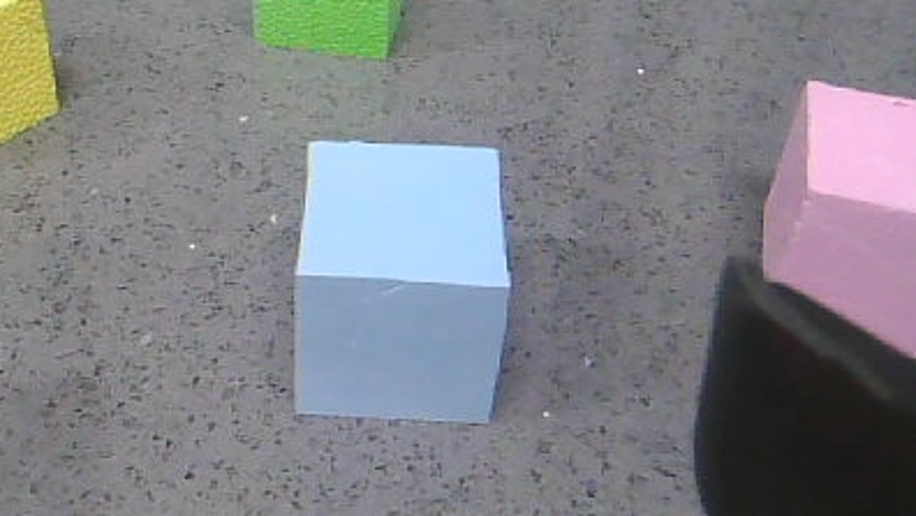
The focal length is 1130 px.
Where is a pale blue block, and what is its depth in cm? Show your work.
Position in the image: (403, 269)
Edges: (398, 416), (406, 143)
Size in pixels = √((406 − 398)² + (416 − 143)²) = 273 px
Actual size ≈ 8.3 cm
Depth = focal length × actual size ÷ size in pixels = 1130 × 8.3 ÷ 273 = 34.4 cm
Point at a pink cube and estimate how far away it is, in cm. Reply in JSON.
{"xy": [898, 223], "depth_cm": 34.0}
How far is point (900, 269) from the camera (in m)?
0.350
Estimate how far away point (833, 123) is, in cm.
36.9
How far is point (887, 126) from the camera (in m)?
0.368
